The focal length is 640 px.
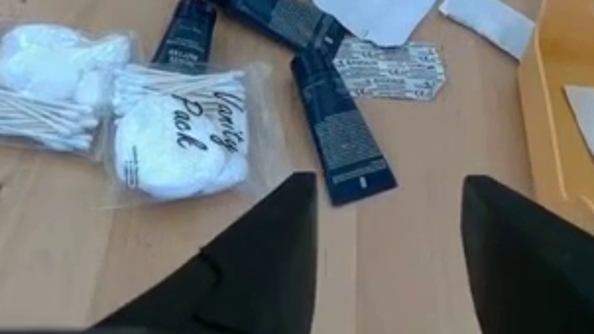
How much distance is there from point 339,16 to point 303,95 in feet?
0.294

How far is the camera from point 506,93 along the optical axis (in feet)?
1.525

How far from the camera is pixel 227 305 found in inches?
2.58

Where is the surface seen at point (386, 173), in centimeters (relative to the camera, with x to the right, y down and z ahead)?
(5.7, 0.4, 40.7)

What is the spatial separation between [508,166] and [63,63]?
29.4 centimetres

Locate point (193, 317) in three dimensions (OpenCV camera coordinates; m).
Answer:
(-0.010, 0.014, 0.063)

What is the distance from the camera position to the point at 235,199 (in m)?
0.387

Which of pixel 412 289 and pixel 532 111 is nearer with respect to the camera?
pixel 412 289

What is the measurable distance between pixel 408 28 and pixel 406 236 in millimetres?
172

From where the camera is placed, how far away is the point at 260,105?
423 millimetres

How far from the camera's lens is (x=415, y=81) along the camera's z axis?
0.454 m

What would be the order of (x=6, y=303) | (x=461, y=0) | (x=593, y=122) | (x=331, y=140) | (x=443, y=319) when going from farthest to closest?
(x=461, y=0) → (x=593, y=122) → (x=331, y=140) → (x=443, y=319) → (x=6, y=303)

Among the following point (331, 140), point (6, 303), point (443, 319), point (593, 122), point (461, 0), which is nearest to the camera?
point (6, 303)

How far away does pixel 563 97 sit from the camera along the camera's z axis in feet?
1.524

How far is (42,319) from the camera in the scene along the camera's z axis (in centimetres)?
33.9

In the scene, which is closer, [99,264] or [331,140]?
[99,264]

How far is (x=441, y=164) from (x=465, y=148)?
0.023 meters

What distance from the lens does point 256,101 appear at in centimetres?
42.4

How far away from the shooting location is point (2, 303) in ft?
1.116

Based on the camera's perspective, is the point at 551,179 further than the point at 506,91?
No

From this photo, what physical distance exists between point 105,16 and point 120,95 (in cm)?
9.9

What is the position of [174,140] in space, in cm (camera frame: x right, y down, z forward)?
(-6.9, -1.6, 36.7)

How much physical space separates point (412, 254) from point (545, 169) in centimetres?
10.1
